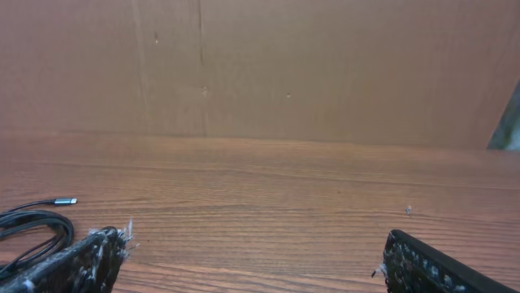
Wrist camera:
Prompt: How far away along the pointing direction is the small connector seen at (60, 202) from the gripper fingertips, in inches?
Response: 10in forward.

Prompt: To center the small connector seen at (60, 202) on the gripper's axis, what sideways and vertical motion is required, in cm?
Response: Shift 31cm left and 18cm down.

